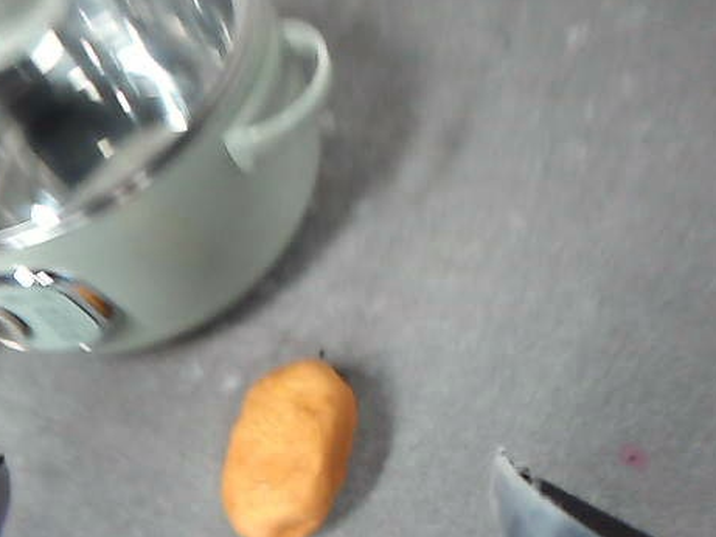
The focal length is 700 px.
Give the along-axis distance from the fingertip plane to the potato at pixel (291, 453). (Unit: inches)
6.3
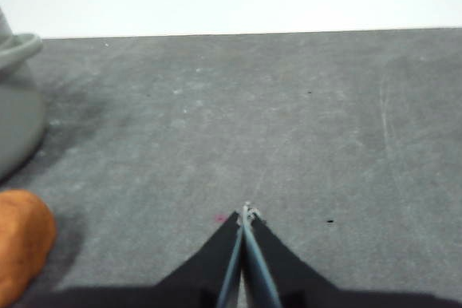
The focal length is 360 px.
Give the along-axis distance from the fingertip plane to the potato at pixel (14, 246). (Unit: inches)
2.9
